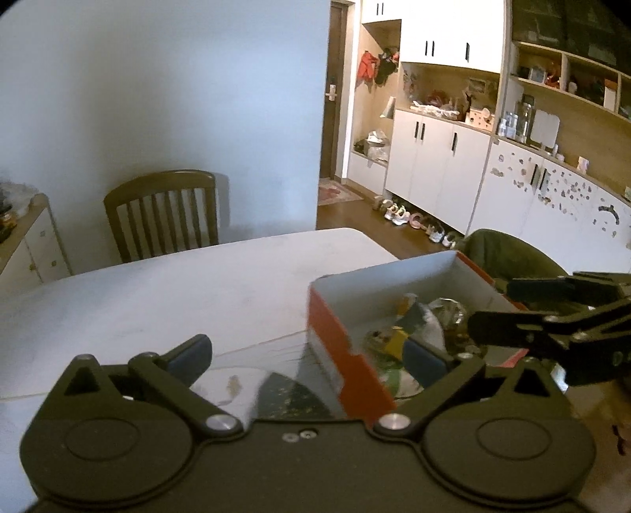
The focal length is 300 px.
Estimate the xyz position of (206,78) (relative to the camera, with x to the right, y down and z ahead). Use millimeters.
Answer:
(-404, -747, 927)

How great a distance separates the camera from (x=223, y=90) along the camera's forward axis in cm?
98.9

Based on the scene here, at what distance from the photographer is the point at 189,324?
0.437m

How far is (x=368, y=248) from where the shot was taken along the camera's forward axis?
66.2 cm

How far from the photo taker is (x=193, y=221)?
3.708 feet

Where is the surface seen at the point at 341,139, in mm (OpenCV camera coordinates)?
(340, -1404, 2972)

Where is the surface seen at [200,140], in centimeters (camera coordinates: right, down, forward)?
(-44.8, -52.7, 106.3)

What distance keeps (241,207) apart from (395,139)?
1728mm

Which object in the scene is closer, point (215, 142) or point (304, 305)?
point (304, 305)

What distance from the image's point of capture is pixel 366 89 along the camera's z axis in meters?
2.635

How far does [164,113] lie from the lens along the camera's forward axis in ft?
3.038

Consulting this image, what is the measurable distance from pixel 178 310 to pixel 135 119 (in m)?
0.892

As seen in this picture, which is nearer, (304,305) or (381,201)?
(304,305)

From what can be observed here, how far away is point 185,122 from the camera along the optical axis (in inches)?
39.06

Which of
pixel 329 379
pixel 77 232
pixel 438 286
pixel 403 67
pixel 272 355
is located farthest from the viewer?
pixel 403 67

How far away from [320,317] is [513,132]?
2050 millimetres

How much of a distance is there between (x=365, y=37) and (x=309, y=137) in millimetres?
2092

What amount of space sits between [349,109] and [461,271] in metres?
2.811

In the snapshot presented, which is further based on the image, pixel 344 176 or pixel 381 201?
pixel 344 176

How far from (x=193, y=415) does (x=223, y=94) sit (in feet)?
4.055

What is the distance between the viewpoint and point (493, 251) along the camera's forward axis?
736 mm

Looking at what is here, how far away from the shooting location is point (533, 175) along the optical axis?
1.366 meters

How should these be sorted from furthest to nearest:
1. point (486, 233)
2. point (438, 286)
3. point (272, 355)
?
1. point (486, 233)
2. point (438, 286)
3. point (272, 355)
